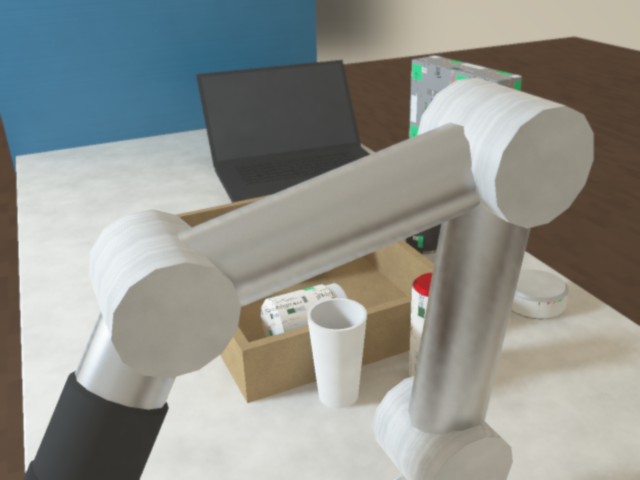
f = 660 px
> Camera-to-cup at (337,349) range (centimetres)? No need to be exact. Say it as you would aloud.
seventy-two centimetres
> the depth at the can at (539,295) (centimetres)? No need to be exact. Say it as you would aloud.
ninety centimetres
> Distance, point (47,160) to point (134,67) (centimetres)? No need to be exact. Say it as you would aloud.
thirty centimetres
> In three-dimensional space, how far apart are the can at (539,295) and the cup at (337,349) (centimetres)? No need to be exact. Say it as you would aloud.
thirty-four centimetres
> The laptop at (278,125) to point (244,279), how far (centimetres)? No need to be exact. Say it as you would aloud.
one hundred twelve centimetres
